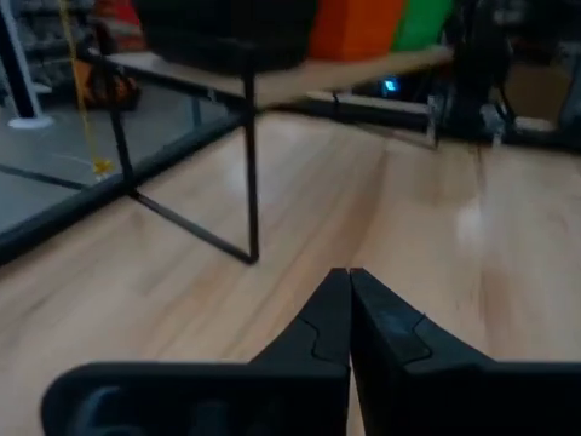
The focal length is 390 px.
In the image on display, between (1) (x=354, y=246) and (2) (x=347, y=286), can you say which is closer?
(2) (x=347, y=286)

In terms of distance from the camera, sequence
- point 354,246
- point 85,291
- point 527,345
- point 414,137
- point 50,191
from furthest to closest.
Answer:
1. point 50,191
2. point 414,137
3. point 354,246
4. point 85,291
5. point 527,345

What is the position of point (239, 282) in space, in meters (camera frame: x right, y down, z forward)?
(-0.042, 0.053, 0.326)

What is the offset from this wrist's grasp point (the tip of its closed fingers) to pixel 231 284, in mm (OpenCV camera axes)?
(-65, 34, 216)

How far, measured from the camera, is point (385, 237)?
0.387m

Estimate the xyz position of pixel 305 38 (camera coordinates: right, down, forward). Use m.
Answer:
(0.014, -0.160, 0.348)

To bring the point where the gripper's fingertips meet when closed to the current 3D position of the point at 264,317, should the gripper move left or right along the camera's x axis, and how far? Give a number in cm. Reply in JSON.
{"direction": "left", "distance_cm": 3.6}

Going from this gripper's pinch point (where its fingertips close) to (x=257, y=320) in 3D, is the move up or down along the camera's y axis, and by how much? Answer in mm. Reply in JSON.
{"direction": "down", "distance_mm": 55}

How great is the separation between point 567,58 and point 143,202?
2408 mm

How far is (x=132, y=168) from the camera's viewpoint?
456mm

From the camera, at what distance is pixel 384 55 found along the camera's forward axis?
45.3cm

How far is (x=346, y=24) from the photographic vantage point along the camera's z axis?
37.9 cm

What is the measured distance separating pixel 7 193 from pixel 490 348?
8.546 feet

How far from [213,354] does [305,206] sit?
0.218 metres

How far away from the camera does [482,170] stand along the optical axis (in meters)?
0.539

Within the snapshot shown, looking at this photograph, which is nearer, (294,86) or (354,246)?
(294,86)

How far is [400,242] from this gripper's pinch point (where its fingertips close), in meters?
0.288

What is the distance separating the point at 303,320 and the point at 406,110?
0.721 m

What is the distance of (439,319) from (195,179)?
33.4 cm

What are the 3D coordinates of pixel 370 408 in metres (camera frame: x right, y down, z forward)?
(0.016, 0.038, 0.077)

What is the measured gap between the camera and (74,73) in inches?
137.12

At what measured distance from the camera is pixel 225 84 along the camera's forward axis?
0.986 ft

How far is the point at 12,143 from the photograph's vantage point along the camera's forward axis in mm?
2911

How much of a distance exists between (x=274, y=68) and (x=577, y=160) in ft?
1.727

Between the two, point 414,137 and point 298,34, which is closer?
point 298,34

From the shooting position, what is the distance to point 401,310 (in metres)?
0.077

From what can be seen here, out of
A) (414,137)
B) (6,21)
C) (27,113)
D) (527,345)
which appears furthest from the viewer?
(27,113)
